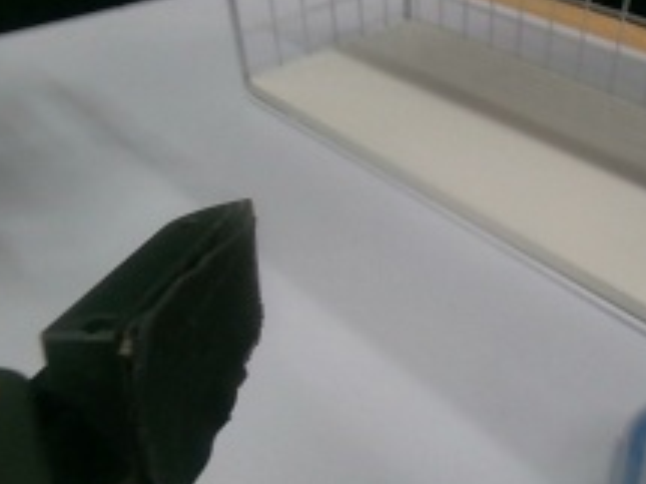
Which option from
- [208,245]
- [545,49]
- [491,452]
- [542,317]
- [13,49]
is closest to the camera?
[208,245]

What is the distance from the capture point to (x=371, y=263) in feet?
1.050

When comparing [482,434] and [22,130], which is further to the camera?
[22,130]

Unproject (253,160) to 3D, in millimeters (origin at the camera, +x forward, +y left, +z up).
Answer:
(400, 39, 49)

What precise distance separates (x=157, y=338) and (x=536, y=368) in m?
0.220

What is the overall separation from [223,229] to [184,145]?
0.344 meters

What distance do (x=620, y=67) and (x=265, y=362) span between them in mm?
299

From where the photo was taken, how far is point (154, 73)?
50.0 centimetres

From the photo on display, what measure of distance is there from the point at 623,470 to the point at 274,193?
0.747 feet

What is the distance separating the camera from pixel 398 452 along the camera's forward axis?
0.240 metres

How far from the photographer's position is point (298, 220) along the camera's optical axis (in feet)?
1.156

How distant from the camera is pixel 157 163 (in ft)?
1.334

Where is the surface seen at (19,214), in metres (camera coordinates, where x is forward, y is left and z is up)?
(0.377, 0.156, 0.015)

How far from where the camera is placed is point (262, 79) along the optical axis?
45.2 cm

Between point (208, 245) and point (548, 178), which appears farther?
point (548, 178)

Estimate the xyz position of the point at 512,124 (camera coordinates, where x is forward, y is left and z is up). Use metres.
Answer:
(0.381, -0.114, 0.071)

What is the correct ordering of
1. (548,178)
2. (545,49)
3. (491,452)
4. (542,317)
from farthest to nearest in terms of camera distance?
(545,49), (548,178), (542,317), (491,452)

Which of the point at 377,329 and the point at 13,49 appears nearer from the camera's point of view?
the point at 377,329

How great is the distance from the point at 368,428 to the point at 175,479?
0.602ft

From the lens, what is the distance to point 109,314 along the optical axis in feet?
0.228

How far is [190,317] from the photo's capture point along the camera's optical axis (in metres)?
0.077

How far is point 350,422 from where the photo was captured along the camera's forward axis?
0.253 m

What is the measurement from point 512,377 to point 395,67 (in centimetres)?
26.4
